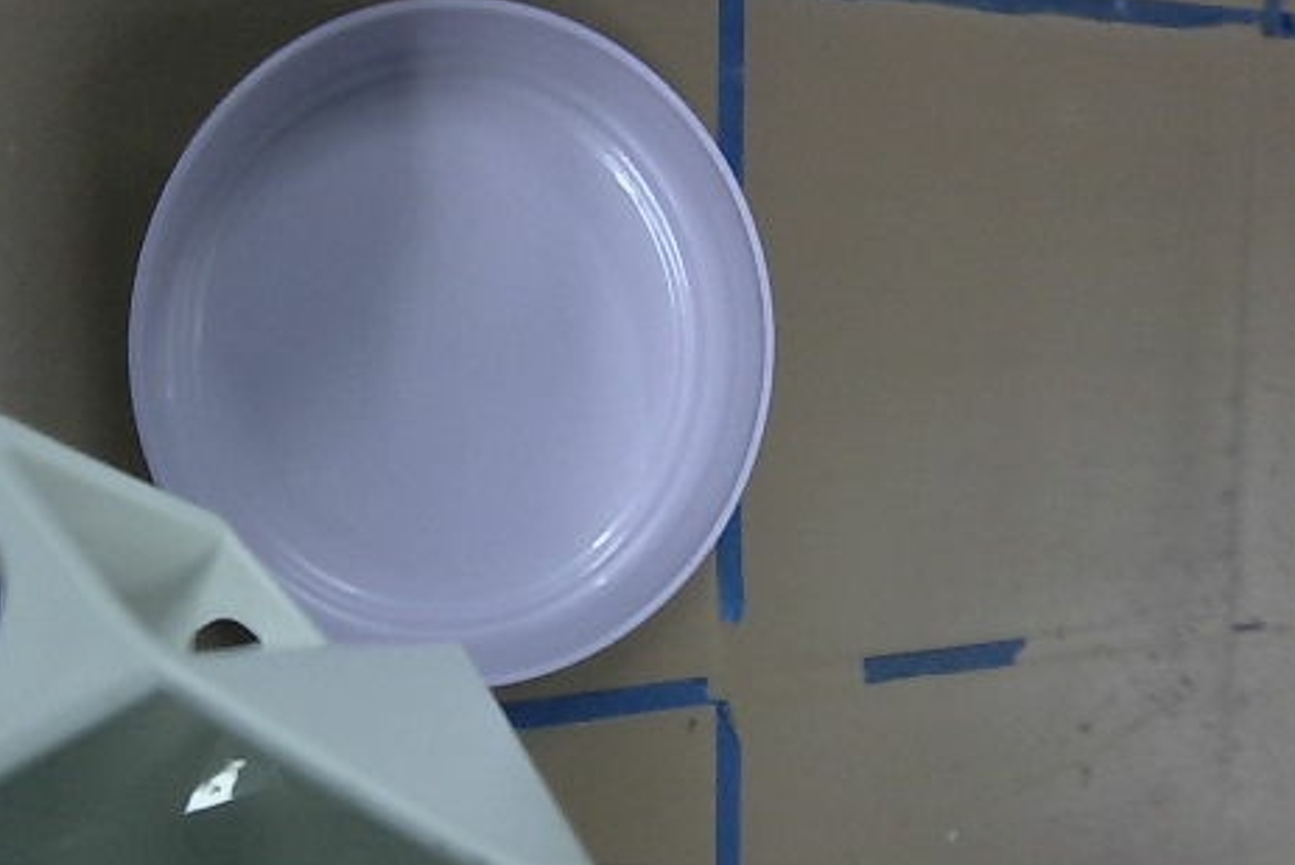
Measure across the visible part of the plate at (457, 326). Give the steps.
Real span ≈ 19.8 cm
Opposite edges: (215, 109), (709, 547)
Span in pixels = √((709 - 215)² + (547 - 109)²) = 660 px
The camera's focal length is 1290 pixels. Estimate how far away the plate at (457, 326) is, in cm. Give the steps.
Depth = focal length × real span / span in pixels = 1290 × 19.8 / 660 = 38.7 cm
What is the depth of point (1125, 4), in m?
0.480
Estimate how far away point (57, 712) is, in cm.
14.7
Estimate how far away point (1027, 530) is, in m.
0.491
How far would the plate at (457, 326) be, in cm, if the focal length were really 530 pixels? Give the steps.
Depth = focal length × real span / span in pixels = 530 × 19.8 / 660 = 15.9 cm
